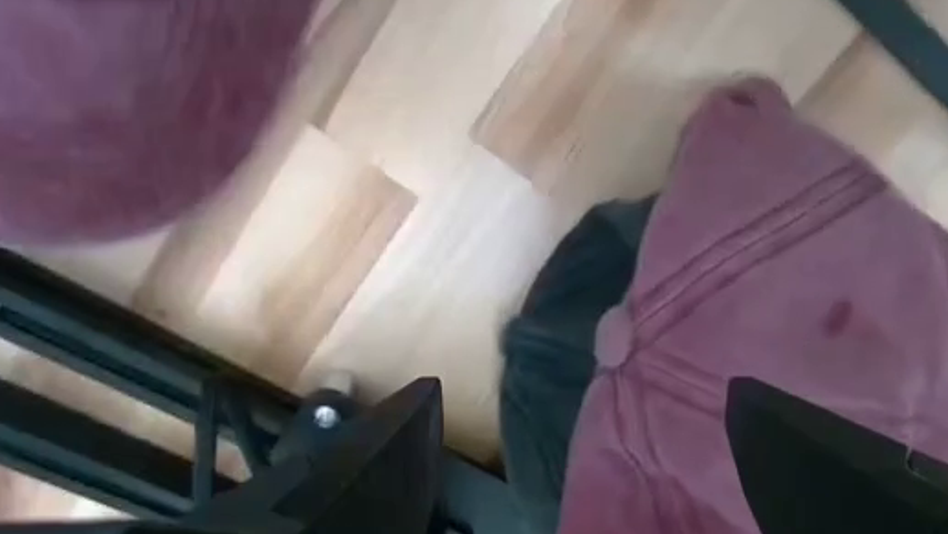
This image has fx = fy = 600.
Input: left shift needed to align gripper with the maroon hat at [807, 336]?
A: No
B: Yes
Output: A
